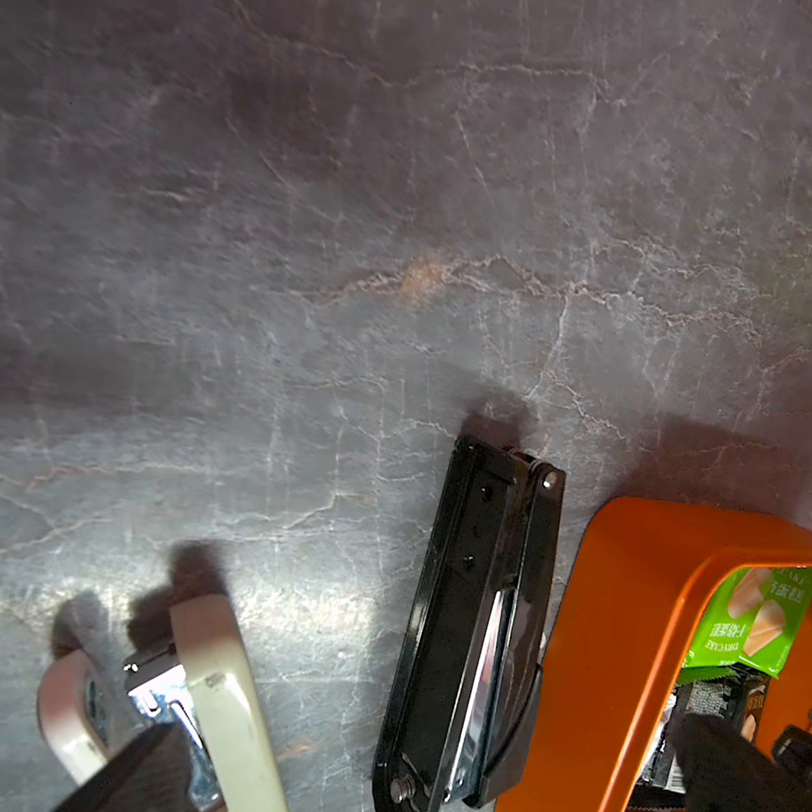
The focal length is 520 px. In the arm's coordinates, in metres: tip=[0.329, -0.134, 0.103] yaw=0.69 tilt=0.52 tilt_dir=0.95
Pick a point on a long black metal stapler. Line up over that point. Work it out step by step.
Long black metal stapler: at (468, 677)
Going straight down, the gripper lands at: (300, 530)
Gap right in the image ≈ 0.045 m
Gap up in the image ≈ -0.050 m
Image right, in the arm's axes = (cos(yaw), sin(yaw)) = (cos(0.69), sin(0.69)) = (0.771, 0.637)
Image up, in the arm's axes = (-sin(yaw), cos(yaw)) = (-0.637, 0.771)
Move = gap right × image right + gap up × image up = 0.045 × (0.771, 0.637) + (-0.050) × (-0.637, 0.771) = (0.067, -0.010) m
New position = tip + move = (0.329, -0.134) + (0.067, -0.010) = (0.396, -0.144) m
Length of the move = √(0.067² + (-0.010)²) = 0.068 m
Lined up before the move (within 0.02 m)? 0.068 ≥ 0.02, so no
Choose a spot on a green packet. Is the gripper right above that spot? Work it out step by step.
Green packet: at (758, 603)
Going straight down, the gripper lands at: (300, 530)
Gap right in the image ≈ 0.227 m
Gap up in the image ≈ -0.082 m
Image right, in the arm's axes = (cos(yaw), sin(yaw)) = (cos(0.69), sin(0.69)) = (0.771, 0.637)
Image up, in the arm's axes = (-sin(yaw), cos(yaw)) = (-0.637, 0.771)
Move = gap right × image right + gap up × image up = 0.227 × (0.771, 0.637) + (-0.082) × (-0.637, 0.771) = (0.227, 0.081) m
New position = tip + move = (0.329, -0.134) + (0.227, 0.081) = (0.556, -0.053) m
Length of the move = √(0.227² + 0.081²) = 0.241 m
Lined up (within 0.02 m)? 0.241 ≥ 0.02, so no
